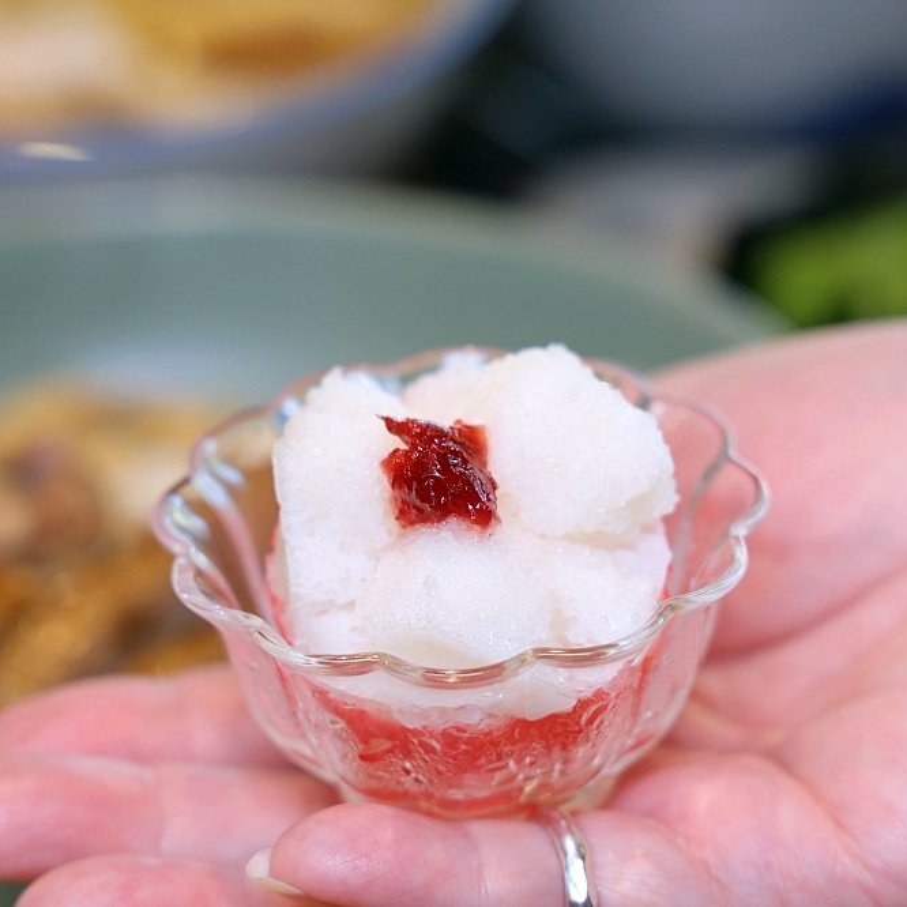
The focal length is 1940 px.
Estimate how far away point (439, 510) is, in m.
0.229
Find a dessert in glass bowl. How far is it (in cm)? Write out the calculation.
Pixel: (463, 572)
Edge pixels: (173, 580), (745, 560)
Span in the image = √((745 - 173)² + (580 - 560)²) = 572 px
Physical span ≈ 6.9 cm
Depth = focal length × physical span / span in the image = 1940 × 6.9 / 572 = 23.4 cm
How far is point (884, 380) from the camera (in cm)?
29.4
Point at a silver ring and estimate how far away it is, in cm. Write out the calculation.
Pixel: (569, 857)
Edge pixels: (553, 809), (587, 906)
Span in the image = √((587 - 553)² + (906 - 809)²) = 103 px
Physical span ≈ 1.2 cm
Depth = focal length × physical span / span in the image = 1940 × 1.2 / 103 = 22.6 cm
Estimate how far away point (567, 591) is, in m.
0.230
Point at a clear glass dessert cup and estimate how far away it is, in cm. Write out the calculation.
Pixel: (466, 710)
Edge pixels: (183, 601), (706, 644)
Span in the image = √((706 - 183)² + (644 - 601)²) = 525 px
Physical span ≈ 6.5 cm
Depth = focal length × physical span / span in the image = 1940 × 6.5 / 525 = 24.0 cm
